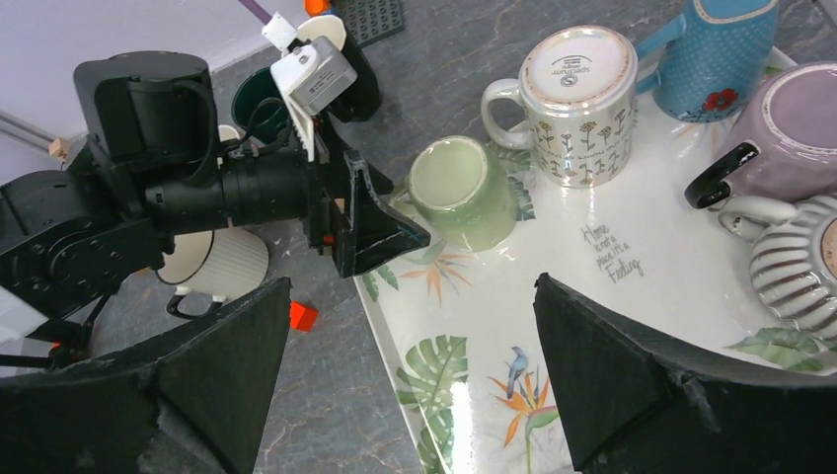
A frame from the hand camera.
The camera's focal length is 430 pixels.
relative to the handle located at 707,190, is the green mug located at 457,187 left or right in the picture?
left

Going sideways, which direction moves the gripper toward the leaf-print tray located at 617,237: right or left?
right

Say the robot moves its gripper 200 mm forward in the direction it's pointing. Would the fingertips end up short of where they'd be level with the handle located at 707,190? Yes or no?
no

